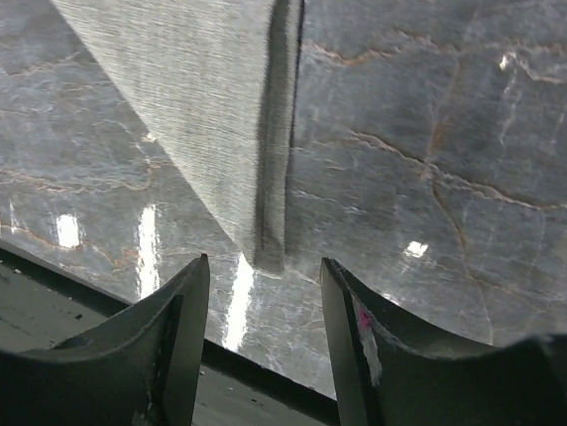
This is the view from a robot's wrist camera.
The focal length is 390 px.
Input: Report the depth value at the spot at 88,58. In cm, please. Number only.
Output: 16.6
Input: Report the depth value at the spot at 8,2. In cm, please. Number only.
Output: 16.8
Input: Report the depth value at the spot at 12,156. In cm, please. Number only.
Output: 21.4
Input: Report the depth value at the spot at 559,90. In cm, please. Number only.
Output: 11.4
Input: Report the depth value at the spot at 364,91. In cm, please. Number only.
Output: 13.3
